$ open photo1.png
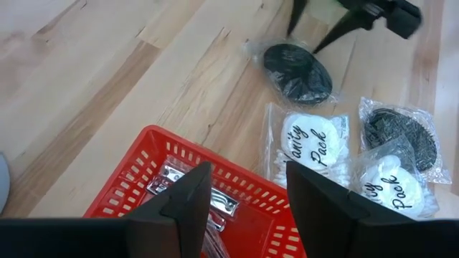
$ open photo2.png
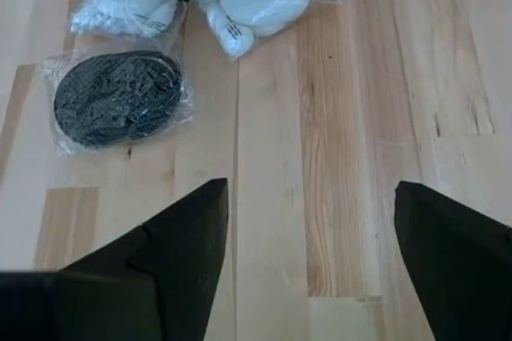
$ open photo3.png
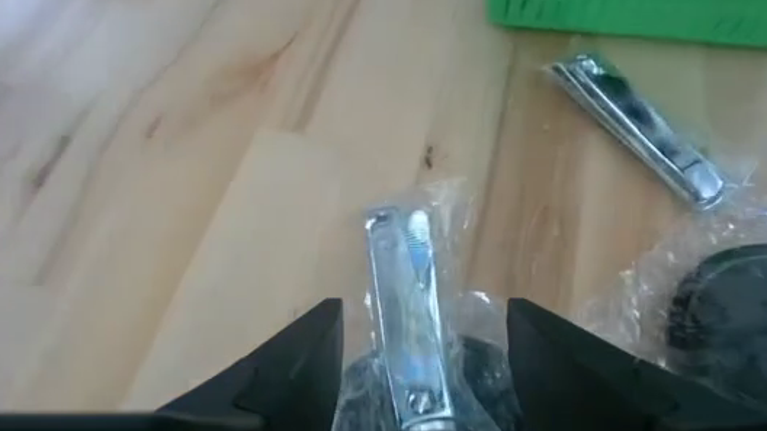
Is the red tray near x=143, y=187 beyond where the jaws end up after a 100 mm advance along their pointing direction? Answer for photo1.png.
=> no
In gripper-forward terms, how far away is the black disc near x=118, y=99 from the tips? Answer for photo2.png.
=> 171 mm
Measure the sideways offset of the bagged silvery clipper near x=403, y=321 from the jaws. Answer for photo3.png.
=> 6 mm to the left
